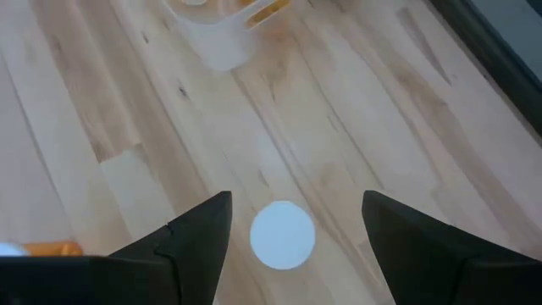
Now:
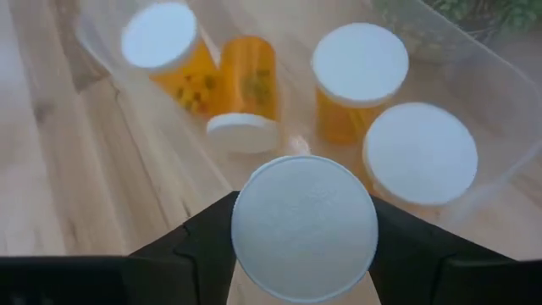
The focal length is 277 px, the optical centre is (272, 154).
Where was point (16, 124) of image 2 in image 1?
out of view
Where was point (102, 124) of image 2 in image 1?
out of view
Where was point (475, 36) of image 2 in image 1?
out of view
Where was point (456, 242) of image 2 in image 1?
on the gripper
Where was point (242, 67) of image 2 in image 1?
out of view
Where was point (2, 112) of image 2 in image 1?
out of view
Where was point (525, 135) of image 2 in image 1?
[353, 12]
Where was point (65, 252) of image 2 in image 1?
[54, 62]
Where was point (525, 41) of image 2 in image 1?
out of view
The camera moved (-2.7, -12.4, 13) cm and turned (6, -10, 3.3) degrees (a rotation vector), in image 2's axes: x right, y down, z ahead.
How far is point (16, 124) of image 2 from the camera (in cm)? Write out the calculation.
Match in image 1: out of view, so can't triangulate
Depth ≈ 24.9 cm
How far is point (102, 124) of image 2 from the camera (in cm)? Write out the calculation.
Match in image 1: out of view, so can't triangulate
Depth ≈ 23.4 cm
